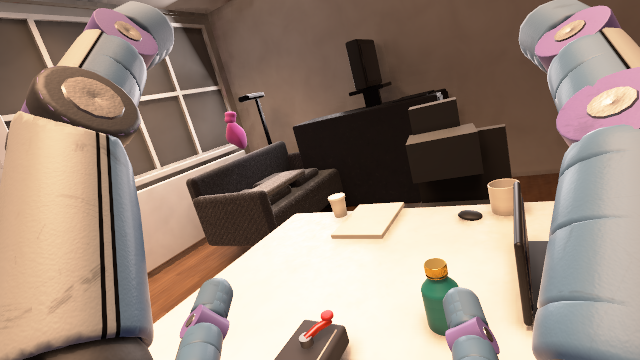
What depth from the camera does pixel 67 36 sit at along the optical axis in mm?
2995

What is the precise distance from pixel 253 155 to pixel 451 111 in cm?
241.6

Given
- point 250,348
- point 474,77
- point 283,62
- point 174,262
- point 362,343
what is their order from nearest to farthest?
point 362,343, point 250,348, point 474,77, point 174,262, point 283,62

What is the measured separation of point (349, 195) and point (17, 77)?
3.121 metres

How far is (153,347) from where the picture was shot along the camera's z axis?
852mm

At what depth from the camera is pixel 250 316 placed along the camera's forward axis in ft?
2.860

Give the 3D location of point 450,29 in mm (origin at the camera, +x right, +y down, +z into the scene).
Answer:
(1253, -1445, 3157)

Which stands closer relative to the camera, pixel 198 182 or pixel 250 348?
pixel 250 348

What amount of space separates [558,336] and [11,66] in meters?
3.731

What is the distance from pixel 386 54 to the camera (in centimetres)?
351.7

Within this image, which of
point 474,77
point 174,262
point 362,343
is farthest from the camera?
point 174,262

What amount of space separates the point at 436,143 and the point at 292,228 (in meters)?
0.778

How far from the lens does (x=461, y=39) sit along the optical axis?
10.307 ft

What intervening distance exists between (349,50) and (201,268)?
251.6 cm

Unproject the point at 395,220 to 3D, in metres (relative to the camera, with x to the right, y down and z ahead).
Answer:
(0.279, 0.150, 1.216)

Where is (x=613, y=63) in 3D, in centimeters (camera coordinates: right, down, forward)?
(7.0, -2.8, 7.8)

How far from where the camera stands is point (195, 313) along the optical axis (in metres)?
0.188

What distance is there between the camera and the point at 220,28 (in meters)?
4.431

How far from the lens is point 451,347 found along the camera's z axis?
17.8 centimetres

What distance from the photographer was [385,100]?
3.688 meters

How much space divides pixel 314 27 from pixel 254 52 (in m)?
0.944

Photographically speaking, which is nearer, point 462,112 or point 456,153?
point 456,153

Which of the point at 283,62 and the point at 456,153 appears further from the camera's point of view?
the point at 283,62
